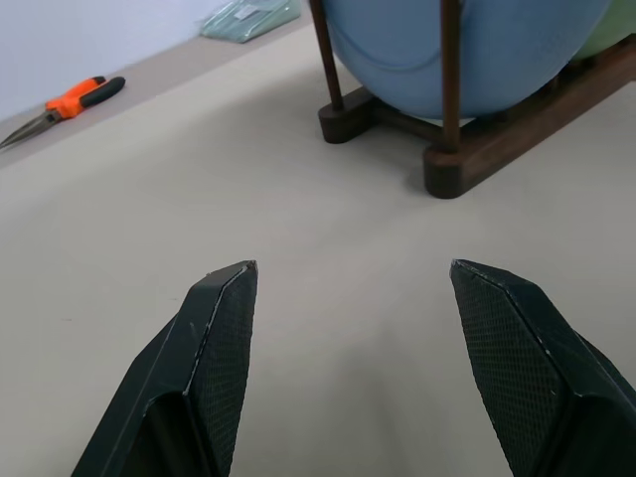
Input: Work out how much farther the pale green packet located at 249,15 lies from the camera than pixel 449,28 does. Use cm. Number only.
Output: 38.4
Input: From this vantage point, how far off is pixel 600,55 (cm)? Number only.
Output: 22.2
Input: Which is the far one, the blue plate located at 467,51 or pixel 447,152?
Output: pixel 447,152
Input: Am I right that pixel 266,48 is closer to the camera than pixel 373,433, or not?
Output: No.
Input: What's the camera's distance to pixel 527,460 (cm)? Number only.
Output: 6.8
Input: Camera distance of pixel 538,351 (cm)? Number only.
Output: 6.4
